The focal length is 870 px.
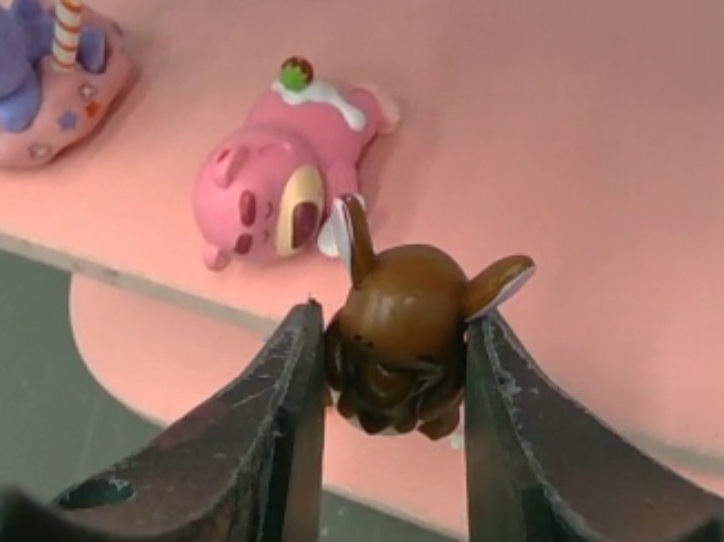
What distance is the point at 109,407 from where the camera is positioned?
17.64 inches

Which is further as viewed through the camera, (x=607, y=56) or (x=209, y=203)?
(x=607, y=56)

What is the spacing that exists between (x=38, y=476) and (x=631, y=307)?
332 millimetres

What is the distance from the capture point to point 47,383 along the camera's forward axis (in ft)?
1.521

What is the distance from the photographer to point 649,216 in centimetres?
21.6

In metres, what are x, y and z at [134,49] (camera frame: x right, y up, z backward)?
(-0.075, 0.073, -0.288)

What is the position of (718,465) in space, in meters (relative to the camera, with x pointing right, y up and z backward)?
(0.078, -0.043, -0.189)

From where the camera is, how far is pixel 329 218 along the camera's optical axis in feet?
0.733

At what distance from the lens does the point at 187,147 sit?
261 millimetres

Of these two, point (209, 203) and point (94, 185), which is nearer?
point (209, 203)

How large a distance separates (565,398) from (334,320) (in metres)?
0.046

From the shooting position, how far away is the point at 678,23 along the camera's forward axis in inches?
9.73

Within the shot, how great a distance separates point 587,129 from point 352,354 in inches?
5.04

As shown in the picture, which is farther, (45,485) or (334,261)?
(45,485)

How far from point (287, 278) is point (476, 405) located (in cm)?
11.9

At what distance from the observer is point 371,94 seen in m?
0.238

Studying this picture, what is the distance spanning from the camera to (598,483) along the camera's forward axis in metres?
0.078

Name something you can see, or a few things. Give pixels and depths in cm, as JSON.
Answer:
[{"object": "brown figurine", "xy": [407, 312], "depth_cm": 13.1}]
